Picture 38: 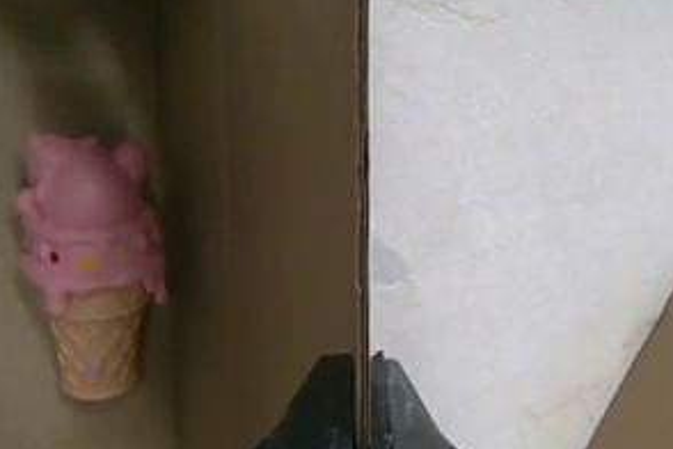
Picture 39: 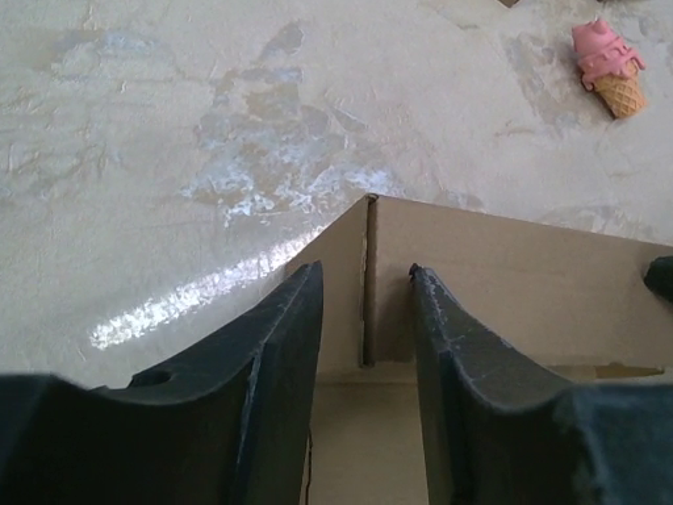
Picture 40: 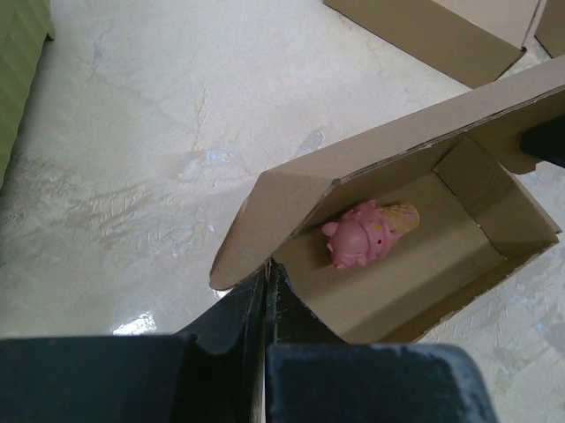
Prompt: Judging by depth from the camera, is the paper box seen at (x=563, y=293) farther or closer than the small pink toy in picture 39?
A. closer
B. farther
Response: A

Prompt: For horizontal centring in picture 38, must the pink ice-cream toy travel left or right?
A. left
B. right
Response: B

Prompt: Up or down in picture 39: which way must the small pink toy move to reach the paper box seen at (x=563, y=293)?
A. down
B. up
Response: A

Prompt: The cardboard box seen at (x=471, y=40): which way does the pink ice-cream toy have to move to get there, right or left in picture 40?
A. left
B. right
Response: B

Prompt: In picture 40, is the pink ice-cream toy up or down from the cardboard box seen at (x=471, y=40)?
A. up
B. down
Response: B

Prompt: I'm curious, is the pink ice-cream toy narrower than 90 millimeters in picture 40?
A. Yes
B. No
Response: A

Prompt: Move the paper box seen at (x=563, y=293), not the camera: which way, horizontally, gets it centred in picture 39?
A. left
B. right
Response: A

